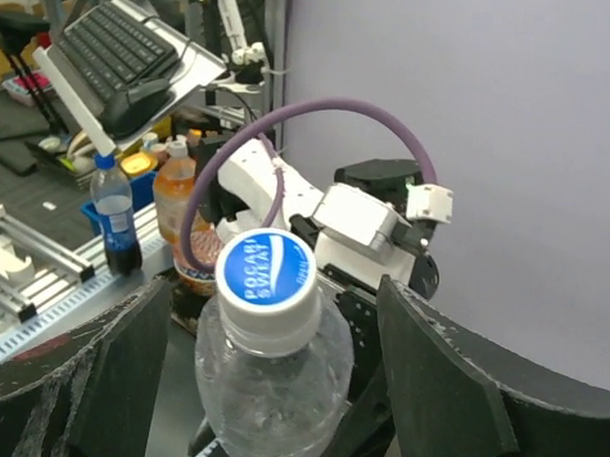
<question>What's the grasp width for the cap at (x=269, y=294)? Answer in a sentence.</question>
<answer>For the cap at (x=269, y=294), the width is 2.9cm.</answer>
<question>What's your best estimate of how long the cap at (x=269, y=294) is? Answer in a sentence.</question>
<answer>Along its longest axis, the cap at (x=269, y=294) measures 4.0cm.</answer>
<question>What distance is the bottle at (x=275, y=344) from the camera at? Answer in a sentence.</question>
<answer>The z-distance from the camera to the bottle at (x=275, y=344) is 15.4cm.</answer>
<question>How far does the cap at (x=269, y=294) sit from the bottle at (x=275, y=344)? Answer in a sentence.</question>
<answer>The distance from the bottle at (x=275, y=344) to the cap at (x=269, y=294) is 2.1cm.</answer>
